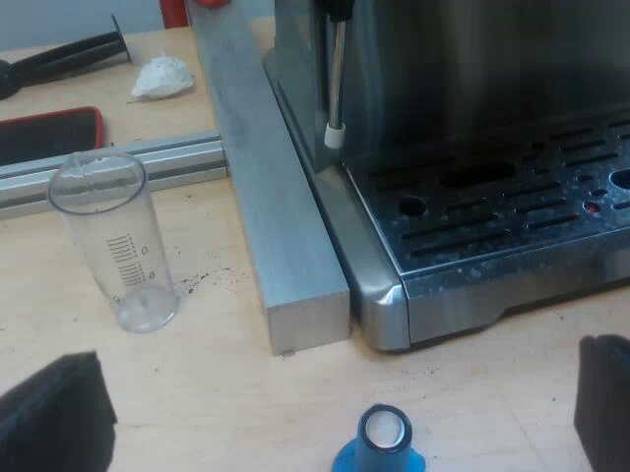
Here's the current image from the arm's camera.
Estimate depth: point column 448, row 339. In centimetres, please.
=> Approximately 38.8 cm.
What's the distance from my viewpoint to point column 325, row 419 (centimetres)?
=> Approximately 35.2 cm.
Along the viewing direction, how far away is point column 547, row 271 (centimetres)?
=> Approximately 36.5 cm.
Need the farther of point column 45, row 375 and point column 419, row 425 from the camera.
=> Point column 419, row 425.
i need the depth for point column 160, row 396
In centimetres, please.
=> Approximately 36.3 cm.
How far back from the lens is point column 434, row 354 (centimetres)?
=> Approximately 38.1 cm.
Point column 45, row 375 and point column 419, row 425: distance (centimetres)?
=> Approximately 27.7 cm.
